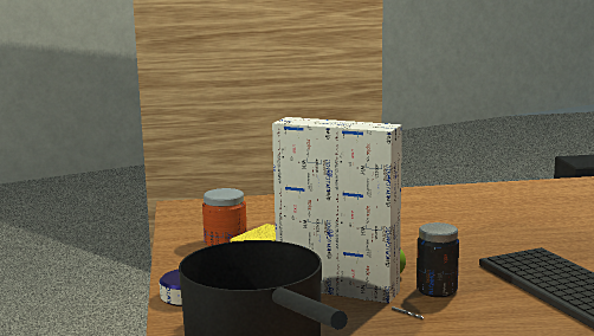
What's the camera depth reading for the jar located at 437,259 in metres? Somewhere near 1.38 m.
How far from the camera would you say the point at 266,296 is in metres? Looks like 1.15 m.
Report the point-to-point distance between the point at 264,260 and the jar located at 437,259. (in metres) Roughly 0.27 m in a straight line.
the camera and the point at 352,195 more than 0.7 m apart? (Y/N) Y
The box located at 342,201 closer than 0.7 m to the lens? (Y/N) N
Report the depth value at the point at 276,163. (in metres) Depth: 1.40 m.
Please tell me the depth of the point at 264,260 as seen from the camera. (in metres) 1.34 m.
